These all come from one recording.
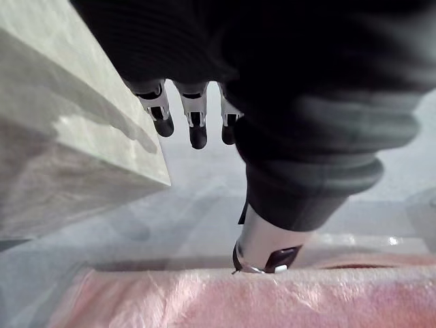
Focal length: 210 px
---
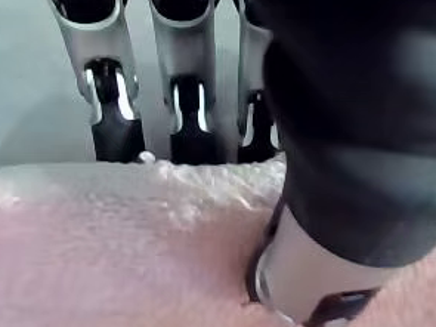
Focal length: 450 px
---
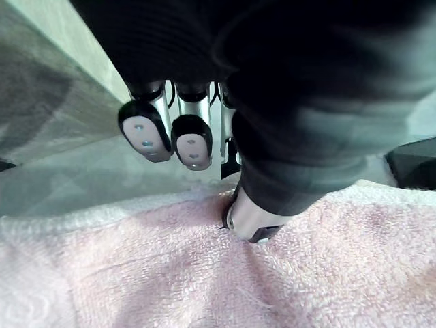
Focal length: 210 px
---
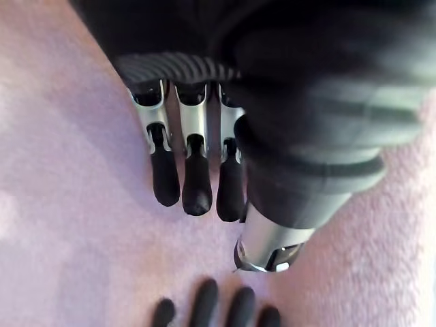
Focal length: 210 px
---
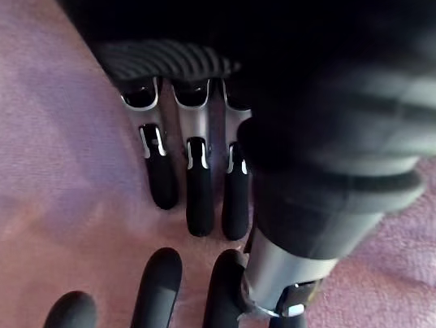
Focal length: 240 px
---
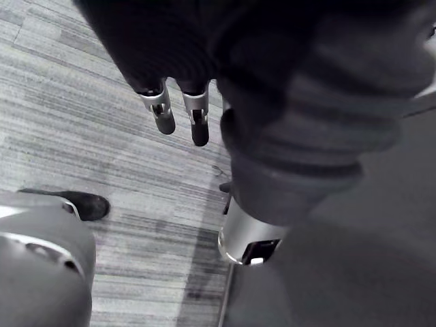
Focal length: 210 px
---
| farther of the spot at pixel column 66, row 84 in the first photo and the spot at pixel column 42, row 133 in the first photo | spot at pixel column 66, row 84 in the first photo |
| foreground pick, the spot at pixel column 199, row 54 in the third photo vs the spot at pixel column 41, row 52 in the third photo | spot at pixel column 199, row 54 in the third photo |
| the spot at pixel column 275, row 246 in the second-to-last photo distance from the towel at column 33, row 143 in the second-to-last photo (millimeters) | 134 |
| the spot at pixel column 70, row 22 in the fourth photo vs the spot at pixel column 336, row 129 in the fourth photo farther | spot at pixel column 70, row 22 in the fourth photo |
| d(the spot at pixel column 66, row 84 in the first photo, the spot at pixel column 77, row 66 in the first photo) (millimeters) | 21 |
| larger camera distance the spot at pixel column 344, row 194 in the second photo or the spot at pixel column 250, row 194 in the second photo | spot at pixel column 250, row 194 in the second photo |
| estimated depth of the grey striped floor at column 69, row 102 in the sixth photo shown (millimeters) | 513 |
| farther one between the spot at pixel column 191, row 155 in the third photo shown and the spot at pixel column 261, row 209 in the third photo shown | spot at pixel column 191, row 155 in the third photo shown |
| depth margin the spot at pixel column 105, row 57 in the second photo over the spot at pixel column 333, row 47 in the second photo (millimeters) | 64 |
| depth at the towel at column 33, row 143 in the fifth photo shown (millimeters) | 135 |
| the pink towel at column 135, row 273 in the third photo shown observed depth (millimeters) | 99 |
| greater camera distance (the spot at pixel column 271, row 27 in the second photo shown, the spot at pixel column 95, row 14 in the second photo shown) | spot at pixel column 95, row 14 in the second photo shown |
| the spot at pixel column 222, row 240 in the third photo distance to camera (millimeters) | 101 |
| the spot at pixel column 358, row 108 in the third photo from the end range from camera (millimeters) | 52 |
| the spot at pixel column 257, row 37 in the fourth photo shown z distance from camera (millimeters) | 54 |
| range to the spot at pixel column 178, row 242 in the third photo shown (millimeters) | 102 |
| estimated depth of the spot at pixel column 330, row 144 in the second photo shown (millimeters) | 67 |
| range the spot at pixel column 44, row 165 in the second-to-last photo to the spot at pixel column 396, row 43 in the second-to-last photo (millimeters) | 154 |
